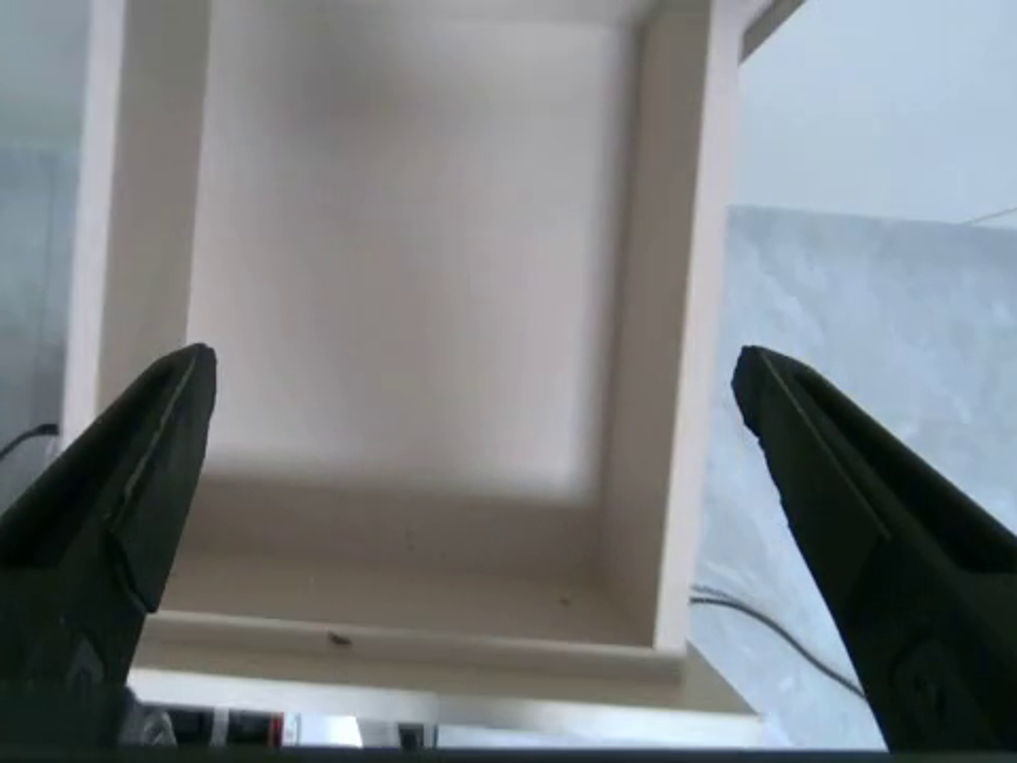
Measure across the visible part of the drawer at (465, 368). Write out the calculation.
Actual size ≈ 36.0 cm
Endpoints: (69, 364), (711, 371)
Apparent size = √((711 - 69)² + (371 - 364)²) = 642 px
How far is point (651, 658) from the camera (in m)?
0.38
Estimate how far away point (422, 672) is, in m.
0.38
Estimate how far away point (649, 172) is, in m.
0.47
